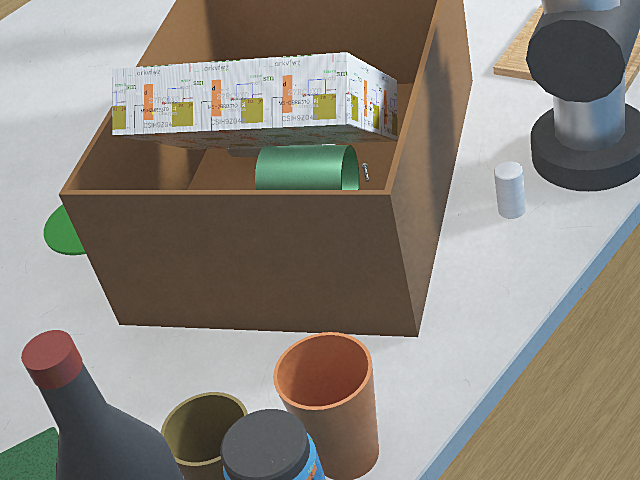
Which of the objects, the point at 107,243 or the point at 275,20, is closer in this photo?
the point at 107,243

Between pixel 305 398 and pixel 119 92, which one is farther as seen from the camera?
pixel 119 92

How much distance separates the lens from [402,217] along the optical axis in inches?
35.00

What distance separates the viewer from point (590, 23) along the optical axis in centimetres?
93.2

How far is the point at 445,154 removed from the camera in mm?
1074

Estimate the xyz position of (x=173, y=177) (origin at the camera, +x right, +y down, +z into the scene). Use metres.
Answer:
(-0.159, -0.068, 1.146)

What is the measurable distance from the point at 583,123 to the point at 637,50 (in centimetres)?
23.7

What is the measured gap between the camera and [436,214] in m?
1.03

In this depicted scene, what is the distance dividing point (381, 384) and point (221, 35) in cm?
53.1

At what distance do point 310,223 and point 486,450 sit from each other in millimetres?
812

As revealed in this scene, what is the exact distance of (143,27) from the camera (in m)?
1.49

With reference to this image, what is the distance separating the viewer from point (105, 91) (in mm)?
1377

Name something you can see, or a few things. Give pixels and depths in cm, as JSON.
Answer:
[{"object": "box", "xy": [256, 102], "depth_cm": 90.0}, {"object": "cup", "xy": [328, 382], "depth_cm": 86.2}]

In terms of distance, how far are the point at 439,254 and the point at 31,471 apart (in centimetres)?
42.6

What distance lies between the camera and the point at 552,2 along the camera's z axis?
3.131 ft

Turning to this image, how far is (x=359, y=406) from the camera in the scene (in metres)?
0.79

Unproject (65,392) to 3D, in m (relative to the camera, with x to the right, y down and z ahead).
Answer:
(-0.145, 0.087, 0.602)
